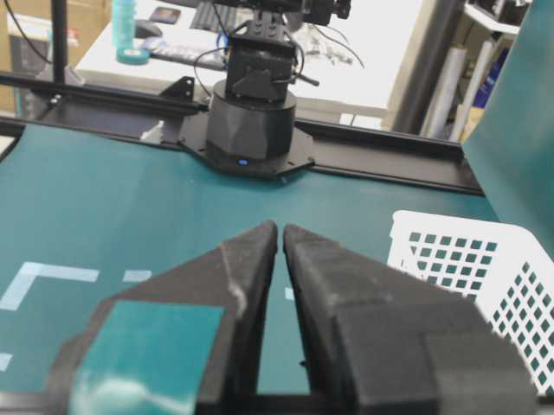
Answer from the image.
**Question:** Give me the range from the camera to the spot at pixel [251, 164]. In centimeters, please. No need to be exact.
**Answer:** Maybe 79 centimeters.

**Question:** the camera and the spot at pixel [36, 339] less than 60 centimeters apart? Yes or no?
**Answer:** yes

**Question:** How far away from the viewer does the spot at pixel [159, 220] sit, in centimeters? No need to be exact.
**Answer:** The depth is 67 centimeters.

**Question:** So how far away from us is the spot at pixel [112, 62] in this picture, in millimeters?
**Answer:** 1315 millimeters or so.

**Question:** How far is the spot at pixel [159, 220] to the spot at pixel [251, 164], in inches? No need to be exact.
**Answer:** They're about 7 inches apart.

